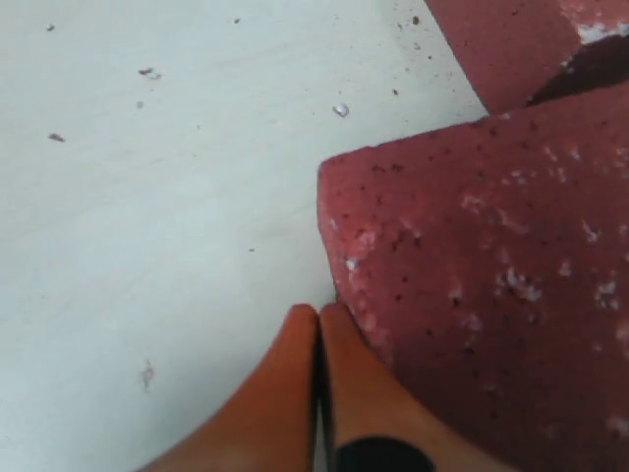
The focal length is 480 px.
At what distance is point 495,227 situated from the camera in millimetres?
103

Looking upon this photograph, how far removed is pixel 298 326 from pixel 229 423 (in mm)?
34

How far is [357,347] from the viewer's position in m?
0.09

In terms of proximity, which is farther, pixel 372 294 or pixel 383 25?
pixel 383 25

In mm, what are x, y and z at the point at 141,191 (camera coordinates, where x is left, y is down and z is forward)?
(51, -7, 145)

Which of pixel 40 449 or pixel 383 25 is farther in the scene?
pixel 383 25

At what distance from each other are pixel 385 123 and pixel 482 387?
9.4 centimetres

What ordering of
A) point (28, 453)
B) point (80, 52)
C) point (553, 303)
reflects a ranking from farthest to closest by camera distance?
point (80, 52), point (28, 453), point (553, 303)

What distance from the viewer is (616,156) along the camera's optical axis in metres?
0.11

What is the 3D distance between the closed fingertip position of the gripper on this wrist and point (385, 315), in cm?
2.8

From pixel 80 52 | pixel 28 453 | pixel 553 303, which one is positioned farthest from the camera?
pixel 80 52

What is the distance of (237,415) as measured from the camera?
0.234 feet

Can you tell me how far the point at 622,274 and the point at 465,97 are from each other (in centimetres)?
8.7

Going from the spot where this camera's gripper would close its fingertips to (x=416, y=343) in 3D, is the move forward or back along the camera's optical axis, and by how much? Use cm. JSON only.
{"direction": "back", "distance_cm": 2.4}

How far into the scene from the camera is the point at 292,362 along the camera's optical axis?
0.09 metres

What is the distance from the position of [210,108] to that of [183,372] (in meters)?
0.08

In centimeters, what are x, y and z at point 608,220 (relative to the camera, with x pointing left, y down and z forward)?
(-6.3, 0.1, 10.4)

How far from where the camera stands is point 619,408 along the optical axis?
3.68 inches

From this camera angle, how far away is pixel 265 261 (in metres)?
0.14

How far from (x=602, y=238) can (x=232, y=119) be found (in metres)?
0.11

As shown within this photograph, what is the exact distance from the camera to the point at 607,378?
95 mm

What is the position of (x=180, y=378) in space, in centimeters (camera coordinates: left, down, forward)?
(3.6, 4.5, 13.3)

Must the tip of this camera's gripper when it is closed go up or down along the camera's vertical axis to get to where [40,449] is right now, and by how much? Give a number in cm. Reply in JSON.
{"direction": "down", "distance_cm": 2.8}

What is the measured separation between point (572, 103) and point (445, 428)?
0.08 m

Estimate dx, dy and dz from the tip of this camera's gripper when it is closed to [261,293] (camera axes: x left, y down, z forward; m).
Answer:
(0.017, -0.008, 0.022)

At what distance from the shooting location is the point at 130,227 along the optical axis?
142mm

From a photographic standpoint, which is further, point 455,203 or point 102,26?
point 102,26
